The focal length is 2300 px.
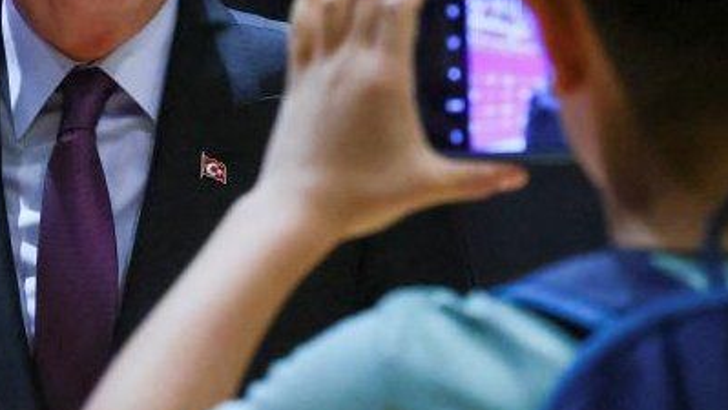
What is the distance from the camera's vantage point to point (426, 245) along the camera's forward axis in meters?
2.64

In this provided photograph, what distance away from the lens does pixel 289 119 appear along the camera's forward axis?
4.07 feet

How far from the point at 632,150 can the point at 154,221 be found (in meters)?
1.48

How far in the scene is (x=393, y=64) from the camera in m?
1.22

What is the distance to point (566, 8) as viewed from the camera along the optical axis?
1.16 m

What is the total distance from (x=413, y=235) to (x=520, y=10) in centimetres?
134

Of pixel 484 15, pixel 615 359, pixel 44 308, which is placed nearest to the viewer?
pixel 615 359

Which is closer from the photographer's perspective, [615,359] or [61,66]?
[615,359]

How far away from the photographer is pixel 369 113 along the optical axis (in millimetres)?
1225

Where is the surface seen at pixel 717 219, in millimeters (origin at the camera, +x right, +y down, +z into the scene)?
(170, 7, 1118)

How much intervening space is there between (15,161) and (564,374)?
5.35ft

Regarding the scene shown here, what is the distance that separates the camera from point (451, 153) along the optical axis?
1.28 m

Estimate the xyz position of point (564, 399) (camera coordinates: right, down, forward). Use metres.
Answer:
(0.09, 0.09, 1.09)

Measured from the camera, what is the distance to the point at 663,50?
1121 mm

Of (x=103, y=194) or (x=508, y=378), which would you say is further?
(x=103, y=194)

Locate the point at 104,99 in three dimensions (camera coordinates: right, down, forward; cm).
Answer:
(-30, -12, 268)

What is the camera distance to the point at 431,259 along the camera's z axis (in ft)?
8.66

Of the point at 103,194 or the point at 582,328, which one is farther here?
the point at 103,194

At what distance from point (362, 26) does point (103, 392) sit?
0.78ft

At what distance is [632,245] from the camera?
1.17m

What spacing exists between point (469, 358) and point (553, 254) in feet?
11.5

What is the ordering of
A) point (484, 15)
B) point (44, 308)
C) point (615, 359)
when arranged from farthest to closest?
point (44, 308)
point (484, 15)
point (615, 359)

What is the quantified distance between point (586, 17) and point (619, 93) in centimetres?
4
